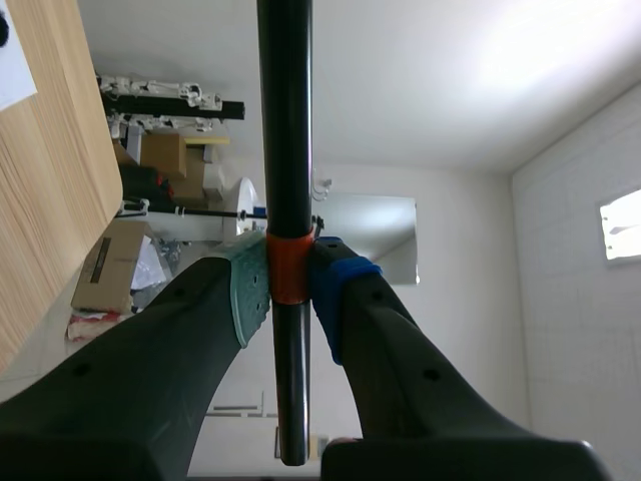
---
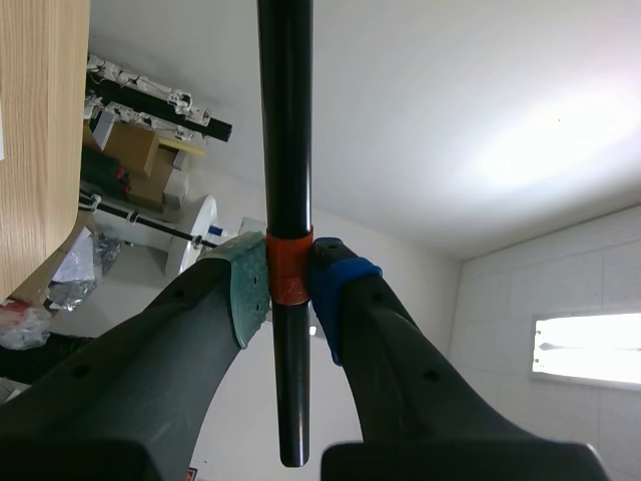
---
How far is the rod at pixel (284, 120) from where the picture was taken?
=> 0.10 m
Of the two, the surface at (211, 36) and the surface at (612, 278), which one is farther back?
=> the surface at (612, 278)
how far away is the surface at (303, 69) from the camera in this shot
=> 0.09 m
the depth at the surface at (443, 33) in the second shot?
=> 1.24 m
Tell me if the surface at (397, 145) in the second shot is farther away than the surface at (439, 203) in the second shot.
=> no
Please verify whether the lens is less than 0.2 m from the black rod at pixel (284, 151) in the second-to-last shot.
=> yes
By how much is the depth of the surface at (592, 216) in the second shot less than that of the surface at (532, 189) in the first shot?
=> 0.65 m
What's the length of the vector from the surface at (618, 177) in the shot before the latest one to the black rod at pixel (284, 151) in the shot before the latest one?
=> 2.28 m
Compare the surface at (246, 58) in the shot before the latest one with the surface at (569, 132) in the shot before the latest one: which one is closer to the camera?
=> the surface at (246, 58) in the shot before the latest one
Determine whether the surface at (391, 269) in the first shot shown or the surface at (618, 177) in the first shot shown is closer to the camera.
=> the surface at (618, 177) in the first shot shown
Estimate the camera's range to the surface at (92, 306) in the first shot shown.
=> 1.83 m
